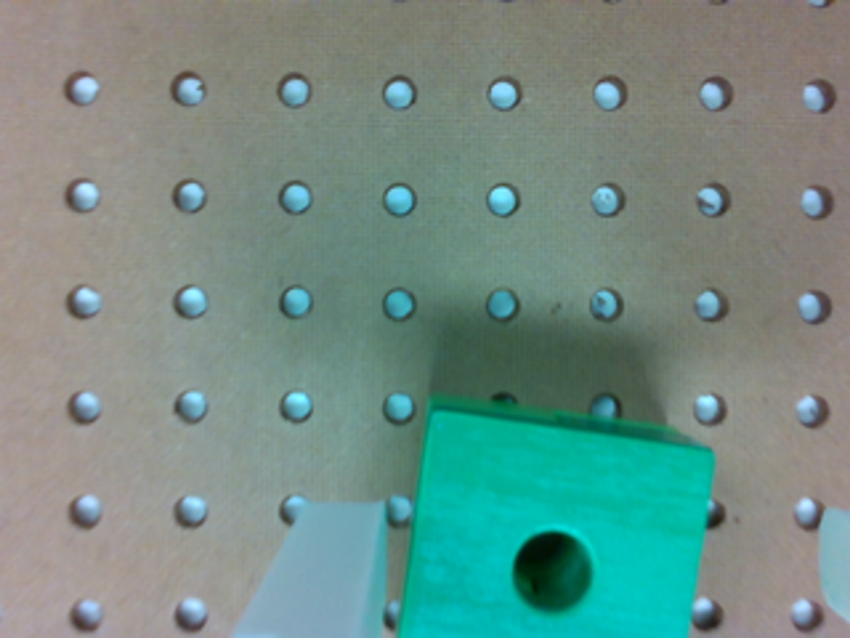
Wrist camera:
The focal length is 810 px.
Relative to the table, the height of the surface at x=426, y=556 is 3.2 centimeters.
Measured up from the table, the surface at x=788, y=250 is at 0.0 centimeters.
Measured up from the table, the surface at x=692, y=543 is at 3.2 centimeters.
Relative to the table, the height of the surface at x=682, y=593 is 3.2 centimeters.
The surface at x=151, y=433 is 0.0 centimeters above the table.
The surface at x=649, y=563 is 3.2 centimeters above the table.
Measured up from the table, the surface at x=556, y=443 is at 3.2 centimeters.
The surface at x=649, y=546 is 3.2 centimeters above the table.
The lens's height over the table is 19.8 centimeters.
